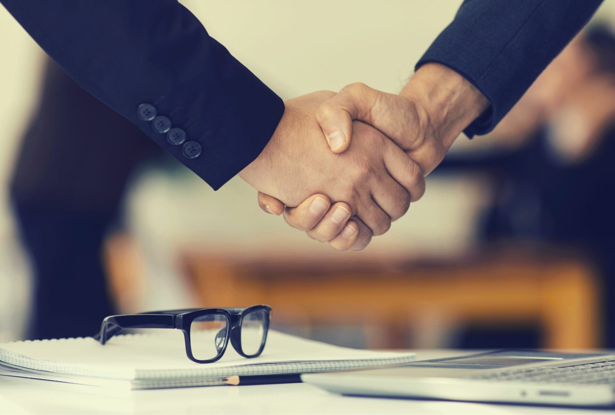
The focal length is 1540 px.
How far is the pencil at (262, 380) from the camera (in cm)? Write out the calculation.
Edge pixels: (223, 381), (301, 378)
Real size parallel to the image plane ≈ 5.6 cm
Apparent size = √((301 − 223)² + (381 − 378)²) = 78 px
Depth = focal length × real size / apparent size = 1540 × 5.6 / 78 = 110.6 cm
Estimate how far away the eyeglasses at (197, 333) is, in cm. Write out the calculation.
Edge pixels: (98, 340), (267, 332)
Real size parallel to the image plane ≈ 12.8 cm
Apparent size = √((267 − 98)² + (340 − 332)²) = 169 px
Depth = focal length × real size / apparent size = 1540 × 12.8 / 169 = 116.6 cm
